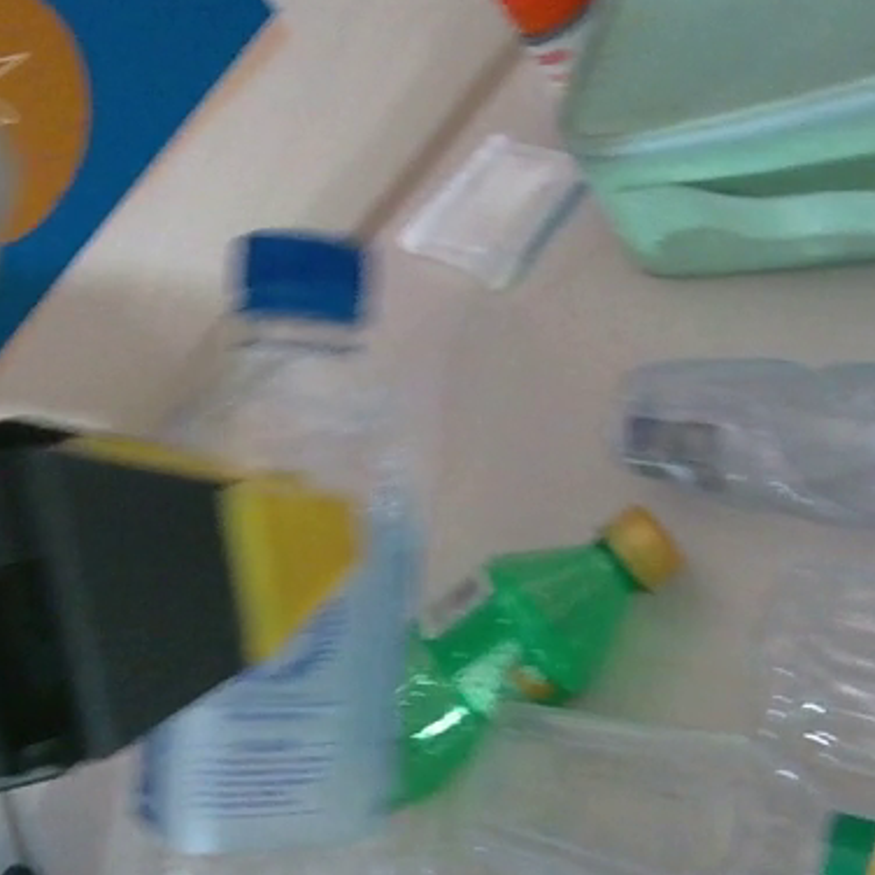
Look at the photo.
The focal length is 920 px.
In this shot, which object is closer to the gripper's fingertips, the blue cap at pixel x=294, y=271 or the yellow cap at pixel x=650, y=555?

The blue cap

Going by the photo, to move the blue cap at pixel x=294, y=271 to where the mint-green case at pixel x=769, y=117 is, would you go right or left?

Right

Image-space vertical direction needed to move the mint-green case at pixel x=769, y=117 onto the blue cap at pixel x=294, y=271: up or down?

Down

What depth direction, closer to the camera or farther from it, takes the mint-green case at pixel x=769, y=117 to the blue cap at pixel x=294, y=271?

Closer

